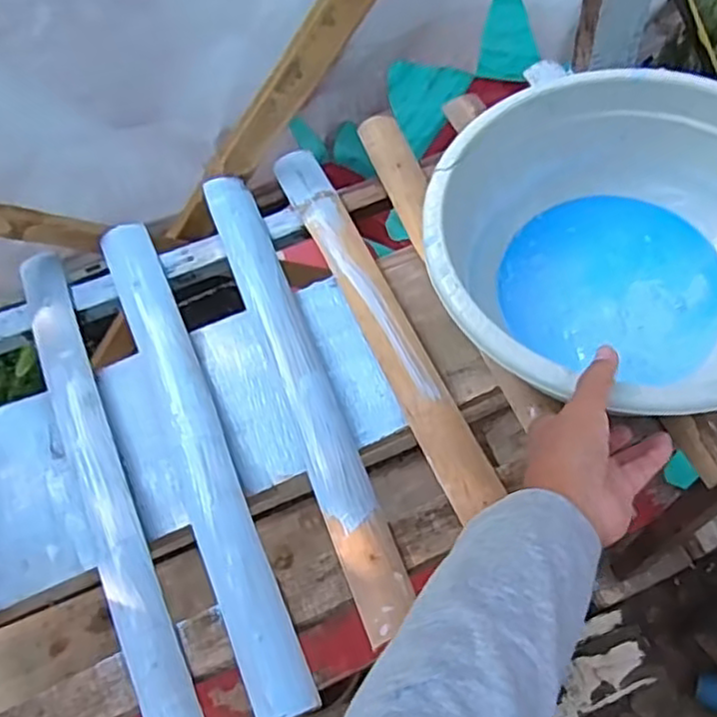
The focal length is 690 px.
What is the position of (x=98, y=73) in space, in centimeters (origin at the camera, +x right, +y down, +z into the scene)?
(-35.6, -39.3, 107.9)

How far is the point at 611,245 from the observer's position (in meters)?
0.588

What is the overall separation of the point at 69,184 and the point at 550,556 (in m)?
1.057

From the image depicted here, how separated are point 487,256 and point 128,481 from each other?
1.151 feet

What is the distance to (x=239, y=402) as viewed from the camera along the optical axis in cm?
61.3

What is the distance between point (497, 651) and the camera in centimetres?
27.1

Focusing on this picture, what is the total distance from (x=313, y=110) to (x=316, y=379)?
0.777m

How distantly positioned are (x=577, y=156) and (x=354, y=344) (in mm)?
251

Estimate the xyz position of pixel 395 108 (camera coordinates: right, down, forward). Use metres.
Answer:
(0.061, -0.355, 1.041)

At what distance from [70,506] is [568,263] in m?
0.457

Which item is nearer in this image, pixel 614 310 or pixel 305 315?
pixel 614 310

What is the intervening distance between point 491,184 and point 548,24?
599 mm

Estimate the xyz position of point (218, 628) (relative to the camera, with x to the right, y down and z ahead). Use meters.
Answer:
(-0.100, 0.198, 0.498)

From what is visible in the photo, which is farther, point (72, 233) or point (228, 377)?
point (72, 233)

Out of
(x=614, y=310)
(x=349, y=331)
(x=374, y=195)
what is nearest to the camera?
(x=614, y=310)

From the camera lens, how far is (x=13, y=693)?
921 mm

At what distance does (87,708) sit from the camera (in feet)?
1.583

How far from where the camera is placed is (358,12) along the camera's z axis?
0.615 metres

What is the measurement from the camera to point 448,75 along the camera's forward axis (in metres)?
1.056

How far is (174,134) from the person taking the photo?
1.173 m

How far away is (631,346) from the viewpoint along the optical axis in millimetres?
535

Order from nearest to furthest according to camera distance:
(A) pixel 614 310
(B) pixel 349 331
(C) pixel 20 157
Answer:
(A) pixel 614 310 → (B) pixel 349 331 → (C) pixel 20 157

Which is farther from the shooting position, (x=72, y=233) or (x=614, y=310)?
(x=72, y=233)
